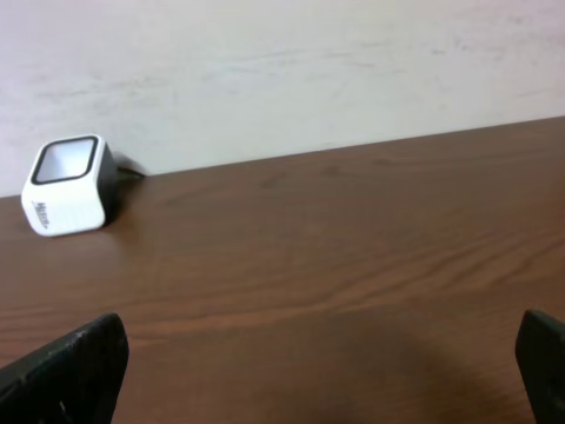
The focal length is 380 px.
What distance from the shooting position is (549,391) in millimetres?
80

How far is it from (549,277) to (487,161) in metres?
0.235

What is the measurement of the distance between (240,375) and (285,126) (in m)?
0.397

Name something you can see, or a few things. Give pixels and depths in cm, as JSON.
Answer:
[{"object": "wall", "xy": [296, 60], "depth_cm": 54.0}]

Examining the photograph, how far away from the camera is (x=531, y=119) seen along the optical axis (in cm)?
59.5

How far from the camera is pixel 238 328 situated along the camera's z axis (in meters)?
0.319

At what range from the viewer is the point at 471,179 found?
46.7cm

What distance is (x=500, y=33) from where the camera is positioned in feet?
1.732

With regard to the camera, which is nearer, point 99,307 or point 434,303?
point 434,303

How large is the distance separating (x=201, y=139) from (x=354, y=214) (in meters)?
0.282

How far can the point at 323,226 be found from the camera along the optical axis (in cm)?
42.8

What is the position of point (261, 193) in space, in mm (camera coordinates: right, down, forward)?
(-26, -24, 516)

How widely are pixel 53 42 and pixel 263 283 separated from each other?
432 millimetres

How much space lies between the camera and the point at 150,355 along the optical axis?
31.1cm

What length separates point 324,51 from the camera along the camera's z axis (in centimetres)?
53.5

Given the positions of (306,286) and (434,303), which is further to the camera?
(306,286)

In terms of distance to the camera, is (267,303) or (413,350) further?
(267,303)

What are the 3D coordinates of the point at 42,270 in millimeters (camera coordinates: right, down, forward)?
(-259, 63, 439)
